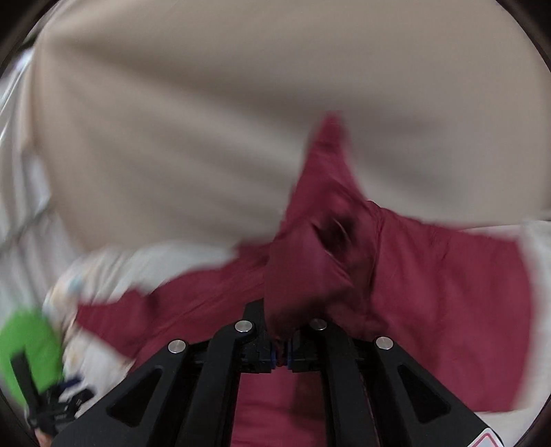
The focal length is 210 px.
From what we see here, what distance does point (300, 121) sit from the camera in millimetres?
211

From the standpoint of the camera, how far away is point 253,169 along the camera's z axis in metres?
0.274

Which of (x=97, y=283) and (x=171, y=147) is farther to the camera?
(x=97, y=283)

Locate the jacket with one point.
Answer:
(448, 292)

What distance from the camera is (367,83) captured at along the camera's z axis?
0.533 ft

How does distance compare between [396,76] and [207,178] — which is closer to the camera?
[396,76]

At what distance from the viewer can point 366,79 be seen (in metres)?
0.160

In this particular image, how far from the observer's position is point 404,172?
22.7 centimetres

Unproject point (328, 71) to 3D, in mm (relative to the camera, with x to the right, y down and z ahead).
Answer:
(54, -162, 163)

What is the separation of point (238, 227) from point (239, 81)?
0.242 metres

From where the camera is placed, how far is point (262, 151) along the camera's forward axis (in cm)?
25.1

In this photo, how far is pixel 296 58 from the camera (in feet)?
0.524

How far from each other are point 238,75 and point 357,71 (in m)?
0.125

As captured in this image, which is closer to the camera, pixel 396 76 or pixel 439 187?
pixel 396 76

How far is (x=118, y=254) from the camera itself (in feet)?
2.035

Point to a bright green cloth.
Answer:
(28, 344)

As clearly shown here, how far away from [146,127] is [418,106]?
1.190 feet

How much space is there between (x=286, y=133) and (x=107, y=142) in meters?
0.350

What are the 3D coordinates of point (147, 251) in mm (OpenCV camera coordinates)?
(-366, 56, 536)
